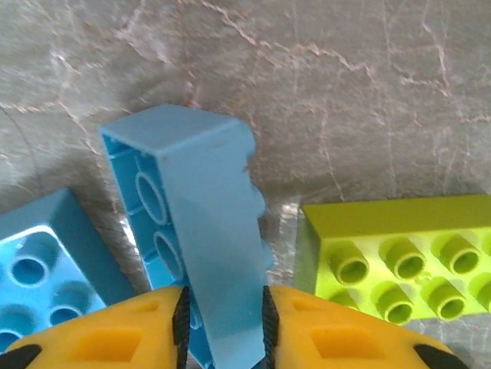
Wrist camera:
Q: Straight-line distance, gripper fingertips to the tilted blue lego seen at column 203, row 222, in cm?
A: 2.7 cm away.
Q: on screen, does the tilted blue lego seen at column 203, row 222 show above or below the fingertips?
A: In the picture, the tilted blue lego seen at column 203, row 222 is above the fingertips.
